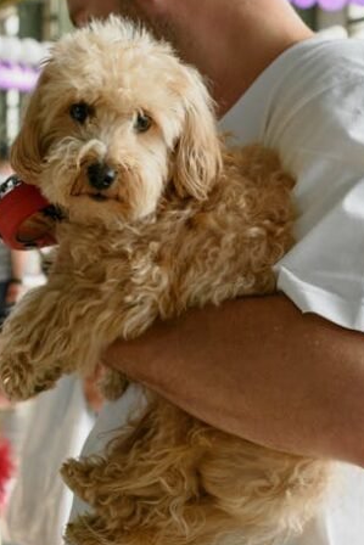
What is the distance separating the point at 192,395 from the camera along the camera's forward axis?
1550 mm

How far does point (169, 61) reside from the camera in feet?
5.72

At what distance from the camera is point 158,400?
1.72 metres

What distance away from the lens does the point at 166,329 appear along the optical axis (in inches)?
63.1

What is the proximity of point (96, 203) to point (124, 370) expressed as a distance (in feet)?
0.64

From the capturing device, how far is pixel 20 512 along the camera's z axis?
422 centimetres

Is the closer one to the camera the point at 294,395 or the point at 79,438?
the point at 294,395

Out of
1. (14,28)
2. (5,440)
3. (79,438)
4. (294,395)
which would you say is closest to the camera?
(294,395)

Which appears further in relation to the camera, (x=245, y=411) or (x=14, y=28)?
(x=14, y=28)

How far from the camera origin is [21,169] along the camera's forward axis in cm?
179

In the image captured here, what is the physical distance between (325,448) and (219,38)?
0.63 meters

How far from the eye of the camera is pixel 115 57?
1.73 metres

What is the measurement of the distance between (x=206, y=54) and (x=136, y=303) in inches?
16.6

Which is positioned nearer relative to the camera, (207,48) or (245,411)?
(245,411)

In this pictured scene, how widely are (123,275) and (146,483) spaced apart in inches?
9.7

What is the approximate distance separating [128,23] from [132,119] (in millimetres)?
181

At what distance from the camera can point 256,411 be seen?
1507mm

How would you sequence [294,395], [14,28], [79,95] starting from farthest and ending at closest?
[14,28] > [79,95] > [294,395]

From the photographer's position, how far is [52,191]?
66.8 inches

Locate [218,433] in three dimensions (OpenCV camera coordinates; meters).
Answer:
(0.04, 0.18, 1.66)

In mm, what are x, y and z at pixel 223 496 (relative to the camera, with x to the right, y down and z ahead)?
(46, 252, 1625)

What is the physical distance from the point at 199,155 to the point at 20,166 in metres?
0.26

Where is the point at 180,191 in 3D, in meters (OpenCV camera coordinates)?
(0.00, -0.10, 1.69)
